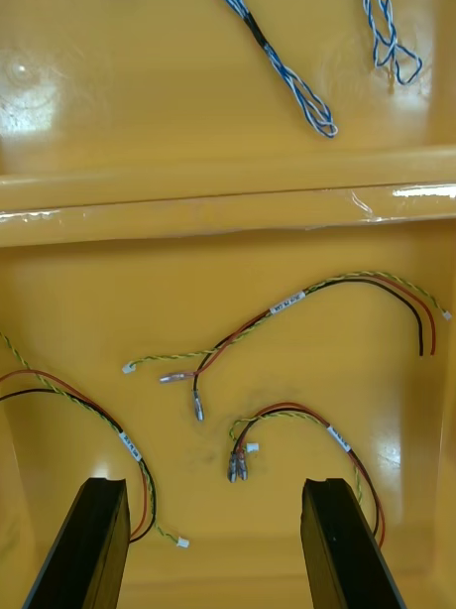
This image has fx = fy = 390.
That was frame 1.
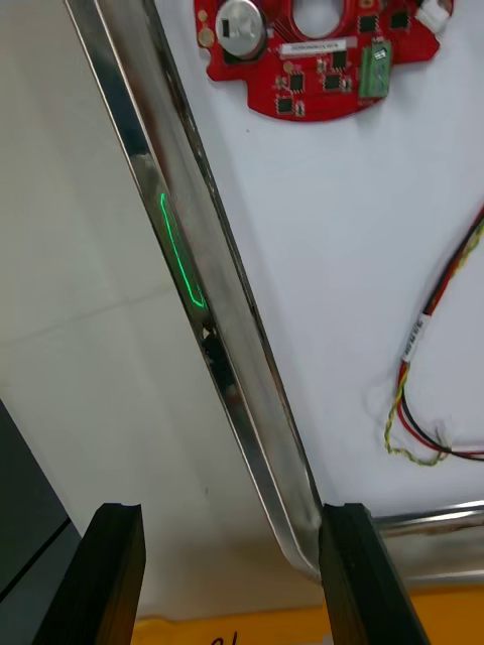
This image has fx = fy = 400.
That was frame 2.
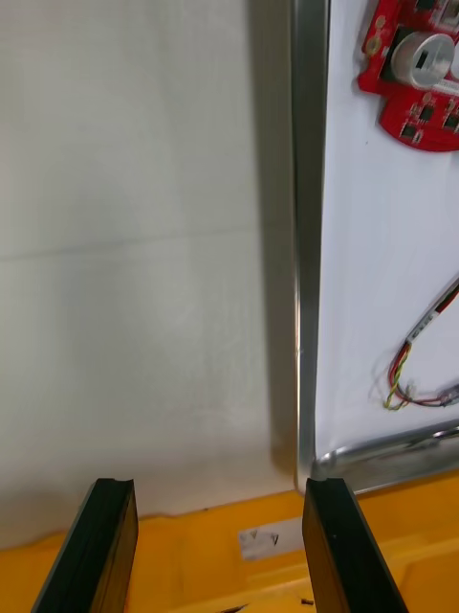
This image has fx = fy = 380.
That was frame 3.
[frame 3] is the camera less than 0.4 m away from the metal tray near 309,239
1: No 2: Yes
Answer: 2
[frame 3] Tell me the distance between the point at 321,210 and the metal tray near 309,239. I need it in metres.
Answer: 0.014 m
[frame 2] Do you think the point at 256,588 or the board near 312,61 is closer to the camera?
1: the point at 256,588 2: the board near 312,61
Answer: 2
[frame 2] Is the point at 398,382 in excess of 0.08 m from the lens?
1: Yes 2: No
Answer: 1
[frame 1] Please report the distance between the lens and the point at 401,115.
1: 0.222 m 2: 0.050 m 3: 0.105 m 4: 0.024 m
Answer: 1
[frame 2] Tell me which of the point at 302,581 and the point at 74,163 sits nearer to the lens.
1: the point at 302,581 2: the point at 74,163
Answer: 2
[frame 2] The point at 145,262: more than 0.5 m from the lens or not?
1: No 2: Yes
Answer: 1
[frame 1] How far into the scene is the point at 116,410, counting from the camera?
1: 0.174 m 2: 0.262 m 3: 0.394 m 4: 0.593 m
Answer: 2
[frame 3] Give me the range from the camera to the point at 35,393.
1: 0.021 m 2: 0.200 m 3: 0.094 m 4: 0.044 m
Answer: 2
